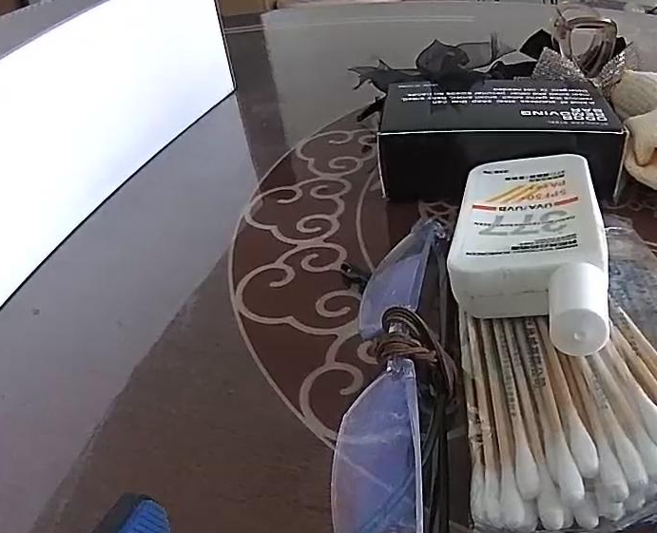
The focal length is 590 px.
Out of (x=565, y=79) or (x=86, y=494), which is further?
(x=565, y=79)

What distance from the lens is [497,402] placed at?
147 millimetres

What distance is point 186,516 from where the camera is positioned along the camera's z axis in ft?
0.50

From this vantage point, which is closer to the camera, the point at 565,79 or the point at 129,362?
the point at 129,362

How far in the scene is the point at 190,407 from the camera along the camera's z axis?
0.602 ft

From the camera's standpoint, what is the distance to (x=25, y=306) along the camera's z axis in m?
0.25

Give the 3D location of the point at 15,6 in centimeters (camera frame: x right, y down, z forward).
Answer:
(-235.8, -196.7, 360.2)

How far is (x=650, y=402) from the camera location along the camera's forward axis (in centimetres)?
12.5

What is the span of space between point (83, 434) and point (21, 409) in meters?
0.04

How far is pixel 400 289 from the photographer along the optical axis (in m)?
0.17

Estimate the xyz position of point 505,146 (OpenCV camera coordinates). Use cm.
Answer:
(7.0, -5.0, 22.7)

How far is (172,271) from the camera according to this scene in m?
0.25

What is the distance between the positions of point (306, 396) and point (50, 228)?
0.18 m

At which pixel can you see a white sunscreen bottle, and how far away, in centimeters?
(531, 244), 17.2 centimeters

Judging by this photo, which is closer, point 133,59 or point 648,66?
point 133,59

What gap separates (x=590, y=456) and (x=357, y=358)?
0.09 meters

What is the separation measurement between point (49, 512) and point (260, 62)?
1.267 feet

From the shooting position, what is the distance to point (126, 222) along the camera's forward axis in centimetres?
28.7
